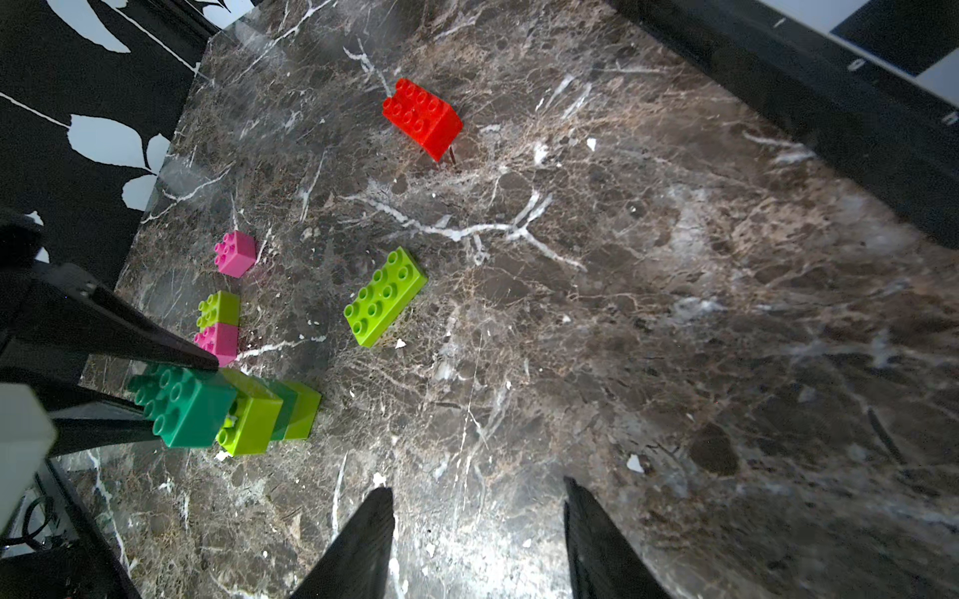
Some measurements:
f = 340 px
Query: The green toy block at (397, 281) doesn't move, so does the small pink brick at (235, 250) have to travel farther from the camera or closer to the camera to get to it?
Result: closer
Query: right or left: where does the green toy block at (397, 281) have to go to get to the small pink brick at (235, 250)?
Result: left
